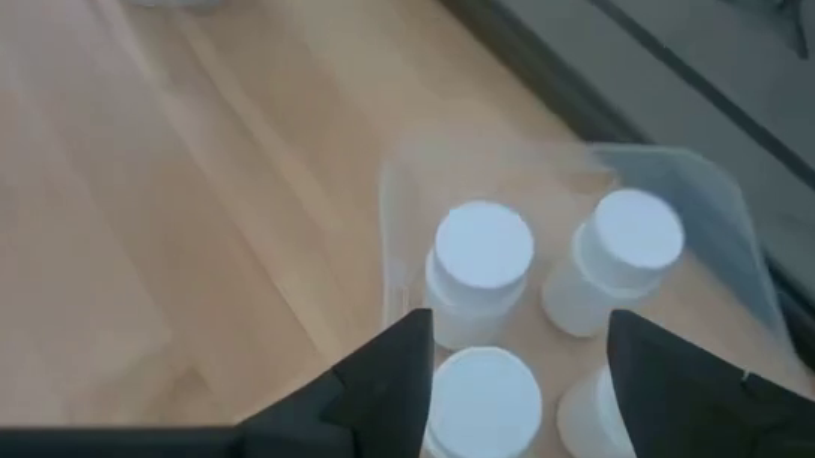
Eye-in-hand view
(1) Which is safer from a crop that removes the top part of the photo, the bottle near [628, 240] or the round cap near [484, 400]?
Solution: the round cap
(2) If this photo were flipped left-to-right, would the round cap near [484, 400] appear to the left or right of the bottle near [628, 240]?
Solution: right
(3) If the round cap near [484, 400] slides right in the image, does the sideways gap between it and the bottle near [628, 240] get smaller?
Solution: yes
